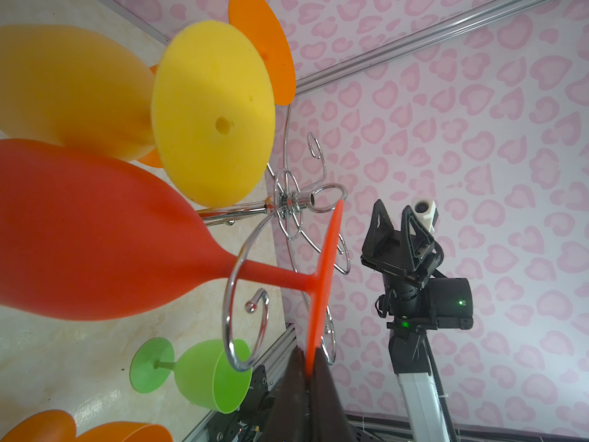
Estimate the camera's range to the point at (410, 311). Report lengths in millimetres. Leave out the unit.
=> 397
Say whether the point at (331, 160) sits closer to the lens than the point at (480, 249) does. (yes/no)
=> No.
Estimate the camera's range to the point at (359, 397). Report lengths in millimetres. Leave out the unit.
=> 795
